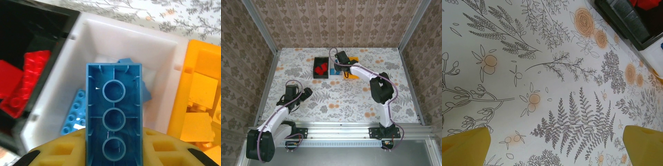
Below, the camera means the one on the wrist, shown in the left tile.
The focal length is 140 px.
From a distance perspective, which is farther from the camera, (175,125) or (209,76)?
(209,76)

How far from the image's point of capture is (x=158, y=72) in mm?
190

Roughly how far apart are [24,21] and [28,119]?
150mm

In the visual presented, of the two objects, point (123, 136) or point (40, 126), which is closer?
point (123, 136)

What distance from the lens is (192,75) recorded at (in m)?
0.12

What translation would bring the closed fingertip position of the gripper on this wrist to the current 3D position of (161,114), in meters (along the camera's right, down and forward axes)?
(0.042, -0.008, 0.023)

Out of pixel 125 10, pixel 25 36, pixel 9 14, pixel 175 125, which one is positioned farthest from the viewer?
pixel 125 10

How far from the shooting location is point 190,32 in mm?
224

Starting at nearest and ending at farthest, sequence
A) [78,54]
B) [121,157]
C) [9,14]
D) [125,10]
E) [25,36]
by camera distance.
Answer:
[121,157] < [78,54] < [9,14] < [25,36] < [125,10]

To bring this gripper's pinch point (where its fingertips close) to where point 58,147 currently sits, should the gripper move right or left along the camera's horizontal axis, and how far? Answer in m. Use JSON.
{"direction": "left", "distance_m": 0.028}

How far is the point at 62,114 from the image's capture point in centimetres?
16.0

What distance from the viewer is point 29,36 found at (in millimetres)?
222

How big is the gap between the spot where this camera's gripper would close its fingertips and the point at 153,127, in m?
0.05

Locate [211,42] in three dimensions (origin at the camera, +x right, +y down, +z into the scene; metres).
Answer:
(0.162, -0.066, 0.217)

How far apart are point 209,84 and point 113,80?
0.15 m

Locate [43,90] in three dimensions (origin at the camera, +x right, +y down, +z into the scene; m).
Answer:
(-0.065, 0.007, 0.129)

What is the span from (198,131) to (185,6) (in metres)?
0.21

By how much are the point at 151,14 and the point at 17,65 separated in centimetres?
24.7

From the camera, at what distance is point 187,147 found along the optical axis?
6.3cm

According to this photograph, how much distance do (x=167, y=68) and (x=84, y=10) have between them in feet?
0.64

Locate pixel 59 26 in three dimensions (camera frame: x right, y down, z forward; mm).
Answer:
(-69, -74, 176)

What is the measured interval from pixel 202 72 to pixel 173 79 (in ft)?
0.21

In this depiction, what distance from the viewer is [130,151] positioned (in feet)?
0.25

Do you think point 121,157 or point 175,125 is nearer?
point 121,157

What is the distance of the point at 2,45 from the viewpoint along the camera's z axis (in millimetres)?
187

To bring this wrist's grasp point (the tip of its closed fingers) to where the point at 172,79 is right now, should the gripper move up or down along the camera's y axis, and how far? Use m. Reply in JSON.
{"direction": "up", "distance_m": 0.038}

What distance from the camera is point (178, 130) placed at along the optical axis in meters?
0.11
